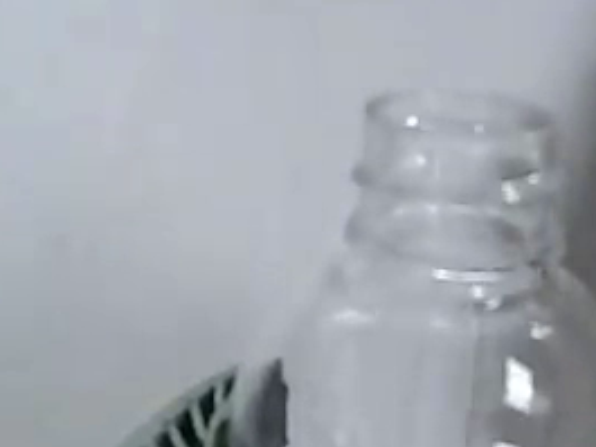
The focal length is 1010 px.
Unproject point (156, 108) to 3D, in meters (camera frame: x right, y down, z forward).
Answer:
(-0.039, -0.032, 0.286)

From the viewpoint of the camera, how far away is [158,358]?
9.71 inches

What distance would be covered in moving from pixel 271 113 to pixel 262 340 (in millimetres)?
68

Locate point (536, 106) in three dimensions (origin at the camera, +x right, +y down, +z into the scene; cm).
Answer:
(6.6, -3.2, 27.7)

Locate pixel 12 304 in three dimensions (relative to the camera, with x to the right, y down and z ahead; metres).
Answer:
(-0.070, 0.020, 0.260)

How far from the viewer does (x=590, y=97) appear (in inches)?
10.74

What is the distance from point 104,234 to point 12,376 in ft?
0.138

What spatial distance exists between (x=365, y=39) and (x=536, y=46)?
0.049 m

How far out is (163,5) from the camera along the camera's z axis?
1.005 feet

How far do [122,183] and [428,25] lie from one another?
9.7cm

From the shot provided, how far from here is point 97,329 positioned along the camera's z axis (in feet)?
0.830

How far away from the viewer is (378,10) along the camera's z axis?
295 mm

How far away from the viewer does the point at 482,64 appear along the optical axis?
28.1 cm

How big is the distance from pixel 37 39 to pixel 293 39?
7.5cm

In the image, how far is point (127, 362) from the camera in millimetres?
247

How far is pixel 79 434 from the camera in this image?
23.9 cm

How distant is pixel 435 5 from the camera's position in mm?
294
